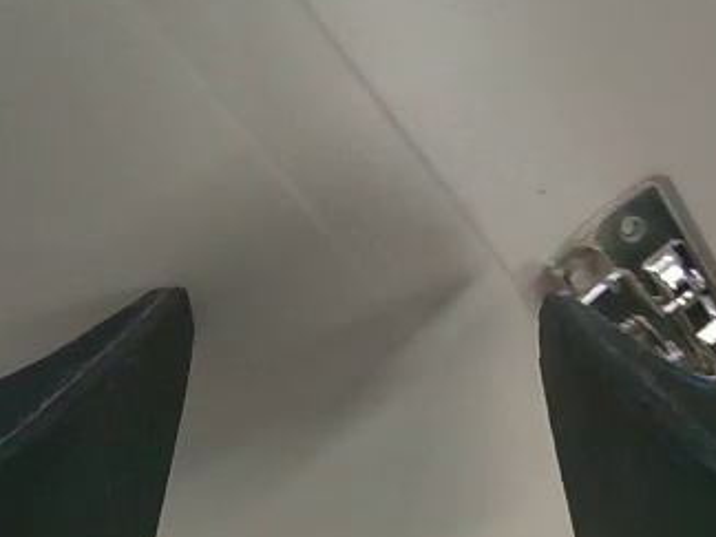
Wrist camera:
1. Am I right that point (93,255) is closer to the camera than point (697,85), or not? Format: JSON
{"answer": true}
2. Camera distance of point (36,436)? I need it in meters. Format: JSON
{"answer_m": 0.086}
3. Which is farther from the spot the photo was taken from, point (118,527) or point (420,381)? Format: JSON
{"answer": "point (420,381)"}
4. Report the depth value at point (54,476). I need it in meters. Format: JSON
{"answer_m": 0.090}
